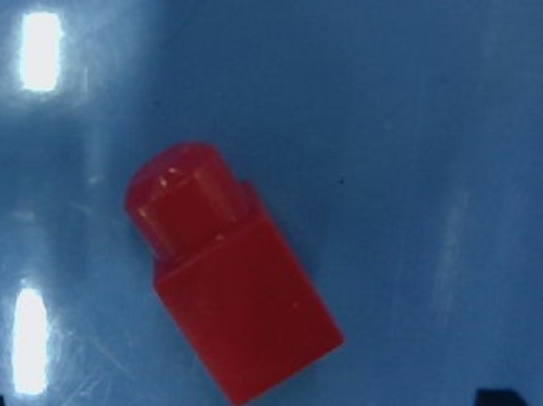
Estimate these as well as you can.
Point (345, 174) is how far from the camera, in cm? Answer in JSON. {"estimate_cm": 20.5}
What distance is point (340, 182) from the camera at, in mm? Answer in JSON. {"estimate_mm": 206}
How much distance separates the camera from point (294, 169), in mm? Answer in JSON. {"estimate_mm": 203}
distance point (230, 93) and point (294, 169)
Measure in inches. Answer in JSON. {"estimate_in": 1.1}
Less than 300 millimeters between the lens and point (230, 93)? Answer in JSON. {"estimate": true}
